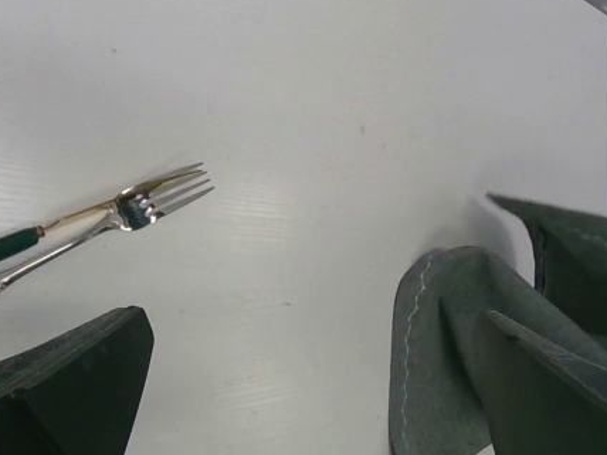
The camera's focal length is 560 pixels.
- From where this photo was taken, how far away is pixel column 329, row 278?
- 47.0 centimeters
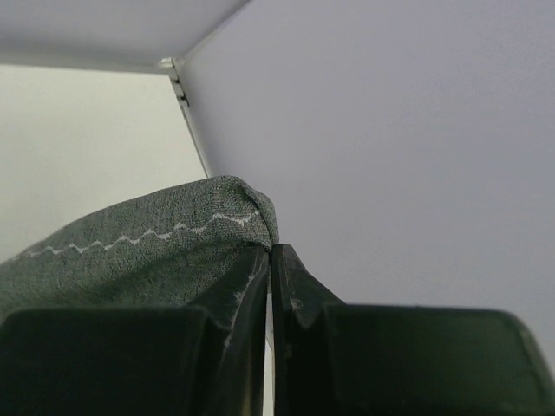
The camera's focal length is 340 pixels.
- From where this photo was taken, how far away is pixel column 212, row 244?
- 14.4 centimeters
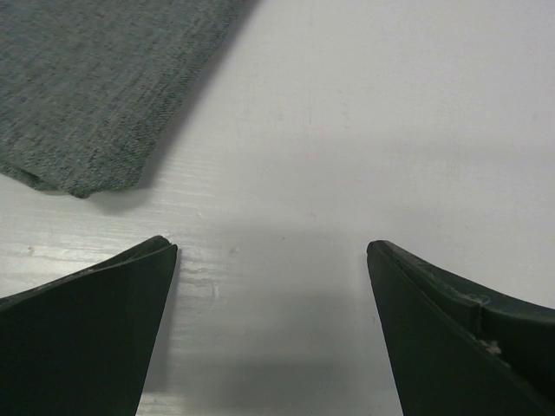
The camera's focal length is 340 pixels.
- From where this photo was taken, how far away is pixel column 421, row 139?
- 20.5 centimeters
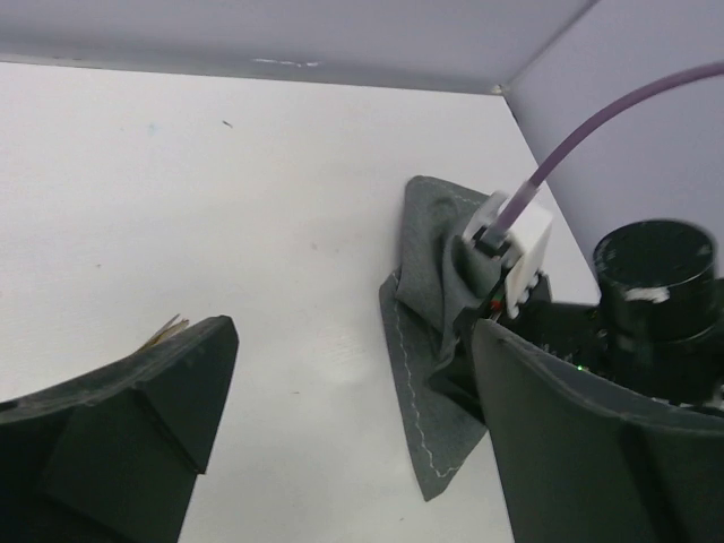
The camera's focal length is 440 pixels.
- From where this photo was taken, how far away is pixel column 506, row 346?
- 11.1 centimeters
